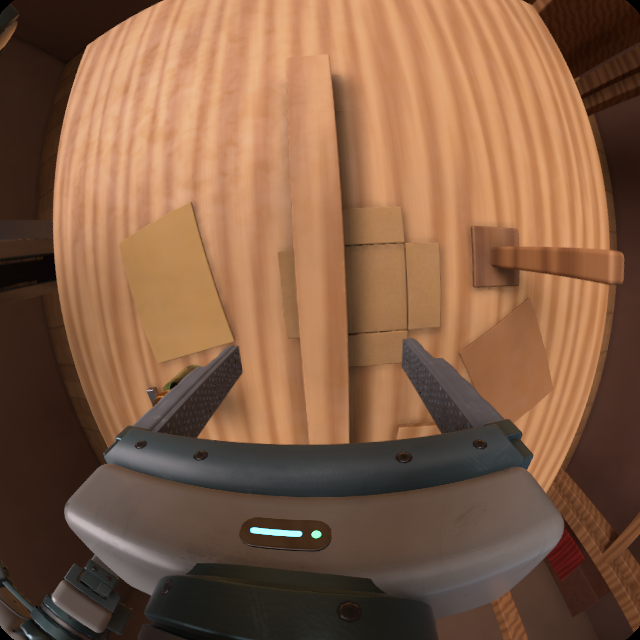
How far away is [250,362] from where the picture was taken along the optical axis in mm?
390

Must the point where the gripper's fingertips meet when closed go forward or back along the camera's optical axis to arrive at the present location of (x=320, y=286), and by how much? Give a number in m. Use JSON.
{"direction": "forward", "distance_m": 0.108}

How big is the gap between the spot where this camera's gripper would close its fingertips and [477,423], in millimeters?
134

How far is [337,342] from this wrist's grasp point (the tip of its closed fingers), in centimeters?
12.5

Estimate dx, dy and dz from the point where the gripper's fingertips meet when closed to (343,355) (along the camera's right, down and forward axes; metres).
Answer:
(0.029, 0.016, 0.127)

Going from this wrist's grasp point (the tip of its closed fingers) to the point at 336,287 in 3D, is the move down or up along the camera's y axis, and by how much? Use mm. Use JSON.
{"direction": "up", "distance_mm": 67}

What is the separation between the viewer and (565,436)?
1.355ft

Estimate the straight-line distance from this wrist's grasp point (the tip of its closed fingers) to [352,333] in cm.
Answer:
16.7

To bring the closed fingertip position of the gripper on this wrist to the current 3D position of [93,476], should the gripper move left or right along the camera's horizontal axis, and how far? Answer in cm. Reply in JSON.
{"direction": "left", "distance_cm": 6.7}

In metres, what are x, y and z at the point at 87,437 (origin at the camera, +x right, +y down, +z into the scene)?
(-1.917, 0.969, 1.455)

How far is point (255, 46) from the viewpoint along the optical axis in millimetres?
266

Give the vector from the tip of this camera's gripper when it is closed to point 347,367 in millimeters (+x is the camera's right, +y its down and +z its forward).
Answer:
(35, 32, 131)

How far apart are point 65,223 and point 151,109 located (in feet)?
0.95

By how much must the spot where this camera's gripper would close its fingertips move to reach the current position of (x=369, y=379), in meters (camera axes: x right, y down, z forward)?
(0.074, 0.060, 0.182)

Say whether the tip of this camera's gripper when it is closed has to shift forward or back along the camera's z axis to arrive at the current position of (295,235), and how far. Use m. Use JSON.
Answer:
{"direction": "forward", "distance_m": 0.095}

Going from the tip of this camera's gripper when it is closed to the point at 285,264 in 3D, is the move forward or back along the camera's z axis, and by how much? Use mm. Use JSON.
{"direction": "forward", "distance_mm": 138}

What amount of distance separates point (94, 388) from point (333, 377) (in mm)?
527

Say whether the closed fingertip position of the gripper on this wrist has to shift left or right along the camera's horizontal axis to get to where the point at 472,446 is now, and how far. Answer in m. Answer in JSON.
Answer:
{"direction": "right", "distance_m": 0.044}

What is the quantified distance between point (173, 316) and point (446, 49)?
0.65 meters

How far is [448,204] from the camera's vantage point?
0.32 m
